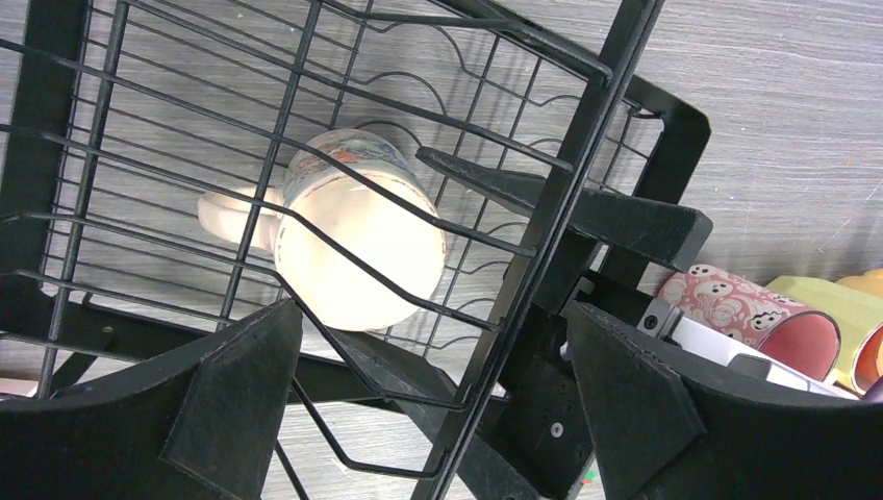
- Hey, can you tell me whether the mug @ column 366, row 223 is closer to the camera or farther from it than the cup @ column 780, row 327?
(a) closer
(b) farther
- (a) closer
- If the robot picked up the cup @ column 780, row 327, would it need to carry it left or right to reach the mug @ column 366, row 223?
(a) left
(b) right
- (a) left
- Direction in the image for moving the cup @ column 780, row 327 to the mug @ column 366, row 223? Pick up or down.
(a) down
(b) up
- (b) up
